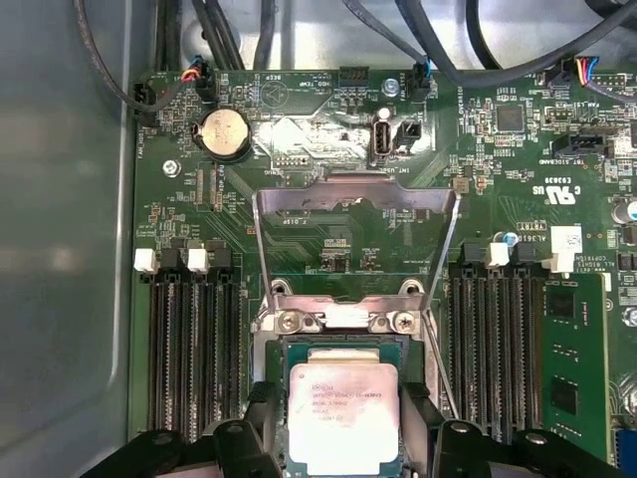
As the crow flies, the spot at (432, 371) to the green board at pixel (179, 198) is 5.0 inches.
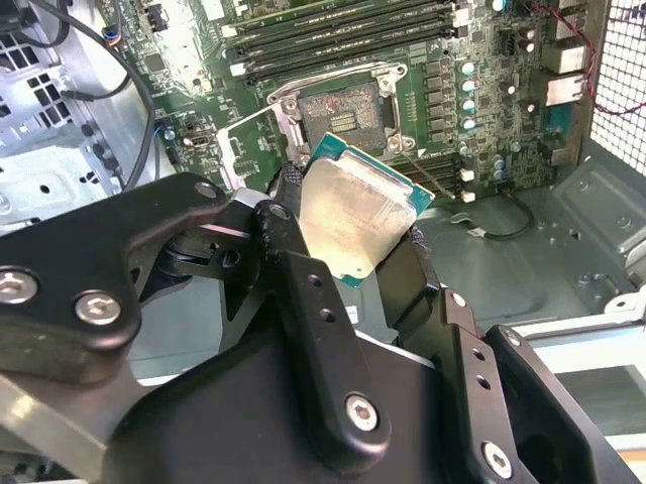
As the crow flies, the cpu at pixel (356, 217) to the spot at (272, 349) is 3.1 inches.
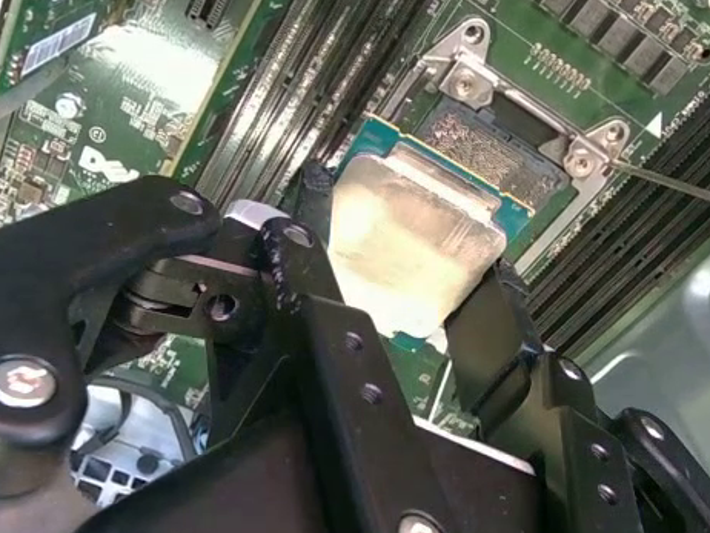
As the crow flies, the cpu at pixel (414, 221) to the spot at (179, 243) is 2.4 inches.
